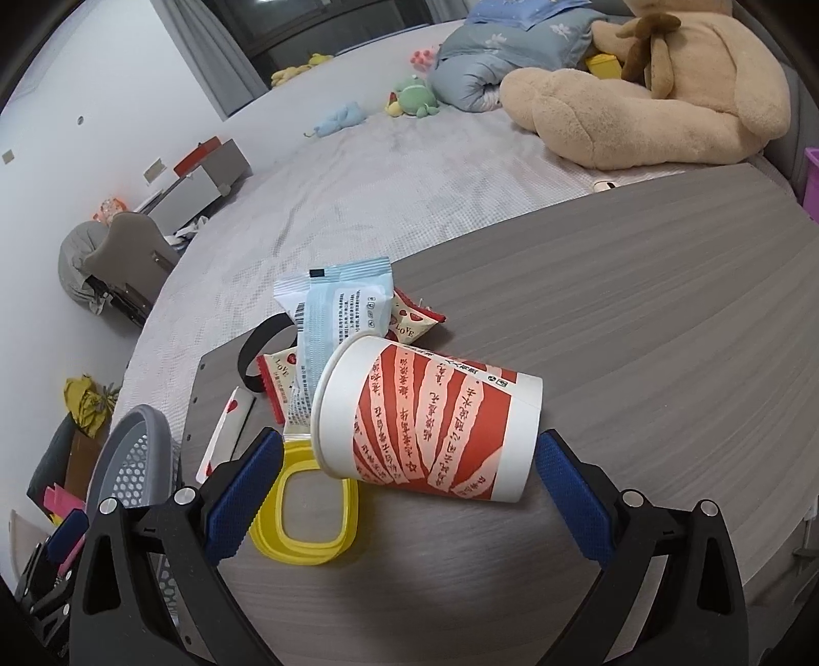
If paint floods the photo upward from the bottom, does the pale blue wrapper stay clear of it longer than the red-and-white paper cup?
Yes.
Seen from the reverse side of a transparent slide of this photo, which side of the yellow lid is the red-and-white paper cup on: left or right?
Left.
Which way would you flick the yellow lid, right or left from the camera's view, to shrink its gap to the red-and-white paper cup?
Right.
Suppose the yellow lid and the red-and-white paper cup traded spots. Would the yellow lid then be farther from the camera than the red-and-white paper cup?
No.
